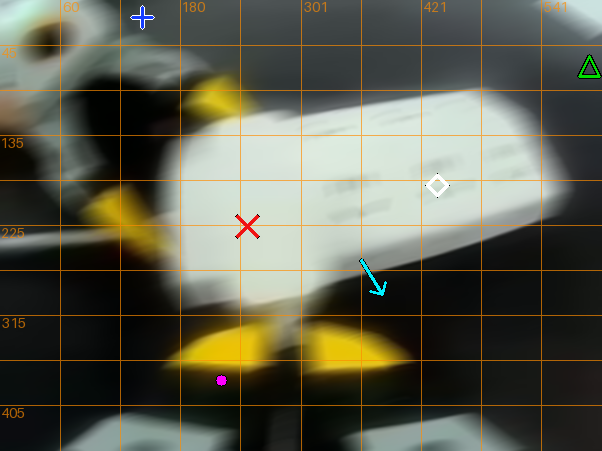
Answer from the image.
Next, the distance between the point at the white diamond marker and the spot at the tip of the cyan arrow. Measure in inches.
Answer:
2.3 in
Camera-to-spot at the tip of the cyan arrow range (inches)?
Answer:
7.2 in
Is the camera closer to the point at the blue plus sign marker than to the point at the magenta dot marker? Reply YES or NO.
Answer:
NO
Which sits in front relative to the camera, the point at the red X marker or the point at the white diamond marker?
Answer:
the point at the red X marker
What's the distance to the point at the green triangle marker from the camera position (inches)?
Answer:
12.4 in
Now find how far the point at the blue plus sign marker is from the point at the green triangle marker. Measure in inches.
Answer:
21.1 in
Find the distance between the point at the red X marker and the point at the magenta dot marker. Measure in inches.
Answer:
2.1 in
